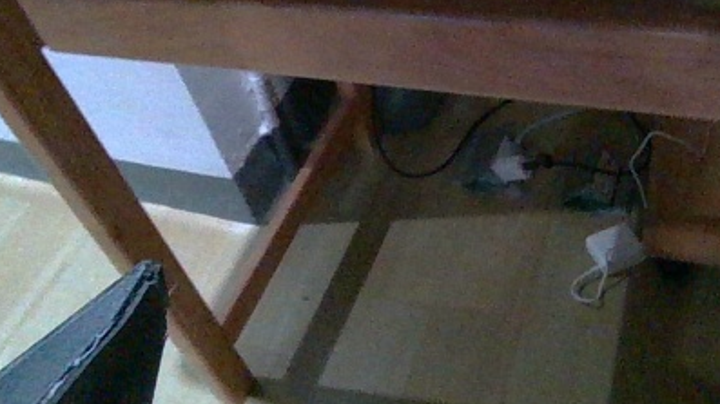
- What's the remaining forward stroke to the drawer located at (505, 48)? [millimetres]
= 213
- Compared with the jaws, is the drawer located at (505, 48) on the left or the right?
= right
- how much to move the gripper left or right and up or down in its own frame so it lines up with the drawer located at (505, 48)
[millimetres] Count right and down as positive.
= 39, 57
